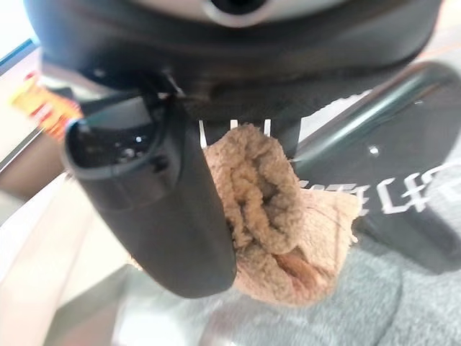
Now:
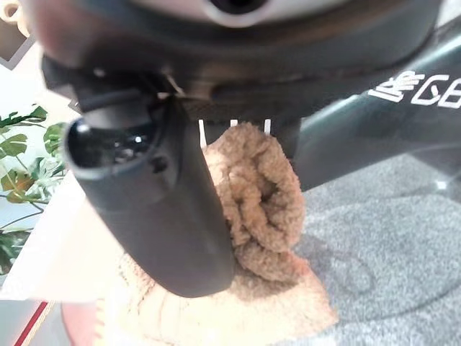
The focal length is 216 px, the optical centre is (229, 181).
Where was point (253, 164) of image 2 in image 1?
moved
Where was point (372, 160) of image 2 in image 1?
hidden
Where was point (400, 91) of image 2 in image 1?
hidden
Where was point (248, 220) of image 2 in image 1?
moved
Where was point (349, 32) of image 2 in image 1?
on the gripper
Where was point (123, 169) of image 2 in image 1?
on the gripper
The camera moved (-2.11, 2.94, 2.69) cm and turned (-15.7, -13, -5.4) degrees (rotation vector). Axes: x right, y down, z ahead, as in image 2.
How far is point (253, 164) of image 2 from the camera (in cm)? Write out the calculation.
In image 1: it moved, so can't triangulate
Depth by eye ≈ 8.7 cm
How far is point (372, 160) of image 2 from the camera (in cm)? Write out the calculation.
In image 1: hidden, so can't triangulate
Depth by eye ≈ 15.2 cm
